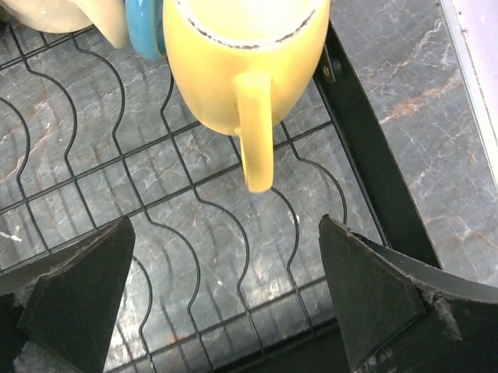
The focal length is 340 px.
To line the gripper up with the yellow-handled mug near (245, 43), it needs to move 0.8 centimetres right.
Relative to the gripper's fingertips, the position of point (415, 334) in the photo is lower.
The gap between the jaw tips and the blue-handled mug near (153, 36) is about 10.6 centimetres.
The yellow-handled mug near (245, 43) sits 11.8 centimetres from the camera.
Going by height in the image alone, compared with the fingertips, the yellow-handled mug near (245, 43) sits higher.
